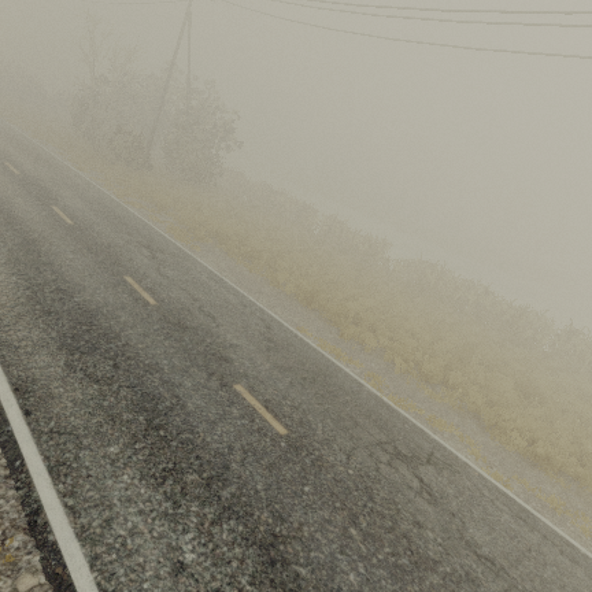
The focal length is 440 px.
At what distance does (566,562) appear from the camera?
6898mm

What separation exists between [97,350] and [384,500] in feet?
18.5

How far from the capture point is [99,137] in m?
29.6

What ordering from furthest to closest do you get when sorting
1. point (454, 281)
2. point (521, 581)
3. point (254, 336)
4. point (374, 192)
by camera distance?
point (374, 192) → point (454, 281) → point (254, 336) → point (521, 581)

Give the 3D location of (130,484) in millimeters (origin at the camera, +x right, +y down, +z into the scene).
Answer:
(-2109, 2416, 5511)

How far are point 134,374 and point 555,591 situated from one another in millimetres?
7344

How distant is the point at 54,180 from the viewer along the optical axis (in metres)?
18.8

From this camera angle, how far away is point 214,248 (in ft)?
60.0

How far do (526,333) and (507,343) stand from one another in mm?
1072

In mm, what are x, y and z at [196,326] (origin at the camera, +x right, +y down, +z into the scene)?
(-2319, 739, 10221)

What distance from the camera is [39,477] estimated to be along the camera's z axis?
523cm

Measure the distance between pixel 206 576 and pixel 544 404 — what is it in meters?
13.0

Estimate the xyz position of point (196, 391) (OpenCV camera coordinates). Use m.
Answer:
(-1.78, 1.72, 7.80)

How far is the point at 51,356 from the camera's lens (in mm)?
7438

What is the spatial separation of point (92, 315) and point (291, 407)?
4556 millimetres

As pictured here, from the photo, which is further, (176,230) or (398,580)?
(176,230)

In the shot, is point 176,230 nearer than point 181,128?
Yes

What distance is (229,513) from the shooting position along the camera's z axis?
5550 millimetres

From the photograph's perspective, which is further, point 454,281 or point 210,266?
point 454,281

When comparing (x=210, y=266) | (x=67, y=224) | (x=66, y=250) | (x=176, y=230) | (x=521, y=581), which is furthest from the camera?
(x=176, y=230)

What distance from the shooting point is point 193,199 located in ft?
84.4

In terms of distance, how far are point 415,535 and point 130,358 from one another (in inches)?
223

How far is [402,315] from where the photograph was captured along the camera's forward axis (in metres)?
17.2
